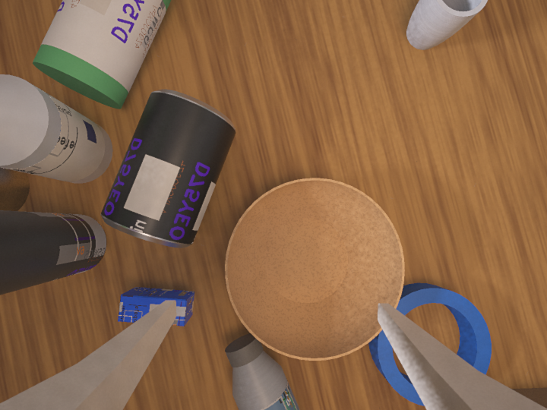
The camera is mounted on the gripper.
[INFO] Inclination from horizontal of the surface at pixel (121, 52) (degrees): 60
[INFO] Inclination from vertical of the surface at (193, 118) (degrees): 72
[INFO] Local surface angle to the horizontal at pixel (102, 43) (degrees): 37
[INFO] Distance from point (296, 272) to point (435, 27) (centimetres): 25.0
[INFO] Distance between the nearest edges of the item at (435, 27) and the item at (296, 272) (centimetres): 16.1
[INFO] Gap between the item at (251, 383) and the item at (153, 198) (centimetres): 9.3
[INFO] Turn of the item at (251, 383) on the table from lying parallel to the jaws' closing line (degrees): 66
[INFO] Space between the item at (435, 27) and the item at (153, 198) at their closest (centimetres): 19.2
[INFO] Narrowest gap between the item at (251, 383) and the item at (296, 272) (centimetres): 1.2
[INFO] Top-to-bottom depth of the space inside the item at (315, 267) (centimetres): 5.1
